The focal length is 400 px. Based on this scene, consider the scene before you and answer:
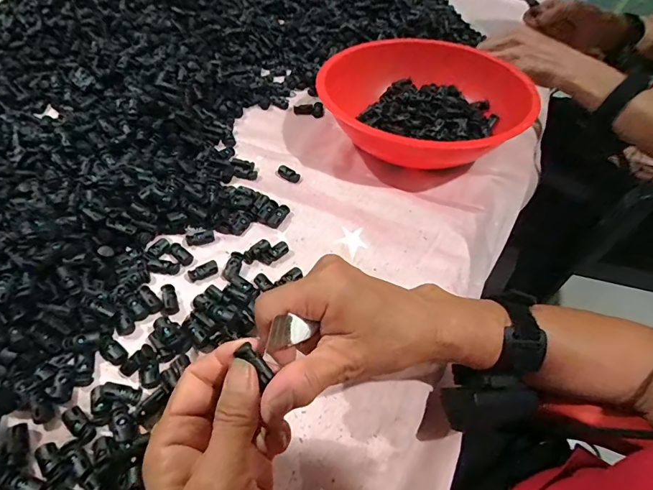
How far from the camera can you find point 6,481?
0.255 metres

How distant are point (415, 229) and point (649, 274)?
18.01 inches

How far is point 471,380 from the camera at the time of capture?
11.95 inches

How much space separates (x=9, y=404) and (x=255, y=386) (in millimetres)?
209

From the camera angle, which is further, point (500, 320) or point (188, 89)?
point (188, 89)

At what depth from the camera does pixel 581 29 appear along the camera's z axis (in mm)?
644

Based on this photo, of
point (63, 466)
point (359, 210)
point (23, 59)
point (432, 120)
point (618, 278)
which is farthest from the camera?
point (618, 278)

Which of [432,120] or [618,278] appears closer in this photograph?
[432,120]

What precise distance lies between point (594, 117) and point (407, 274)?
14.54 inches

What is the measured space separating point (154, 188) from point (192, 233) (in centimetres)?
6.1

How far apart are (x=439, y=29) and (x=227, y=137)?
1.236 feet

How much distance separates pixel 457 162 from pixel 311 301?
0.928 ft

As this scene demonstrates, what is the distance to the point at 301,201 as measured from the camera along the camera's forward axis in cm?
44.3

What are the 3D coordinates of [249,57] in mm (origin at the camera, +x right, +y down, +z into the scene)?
(-121, -295, 631)

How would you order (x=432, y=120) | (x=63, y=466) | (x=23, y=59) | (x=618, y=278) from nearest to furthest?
(x=63, y=466) < (x=432, y=120) < (x=23, y=59) < (x=618, y=278)

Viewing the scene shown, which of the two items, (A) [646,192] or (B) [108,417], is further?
(A) [646,192]

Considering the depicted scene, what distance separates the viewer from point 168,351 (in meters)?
0.318

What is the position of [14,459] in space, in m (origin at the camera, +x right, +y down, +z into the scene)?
(-0.205, 0.141, 0.258)

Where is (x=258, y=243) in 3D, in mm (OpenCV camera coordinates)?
(-67, -2, 395)

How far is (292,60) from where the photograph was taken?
0.638m

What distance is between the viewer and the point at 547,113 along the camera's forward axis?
23.26 inches

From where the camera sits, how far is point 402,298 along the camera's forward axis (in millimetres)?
264

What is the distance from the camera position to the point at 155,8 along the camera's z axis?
572 mm
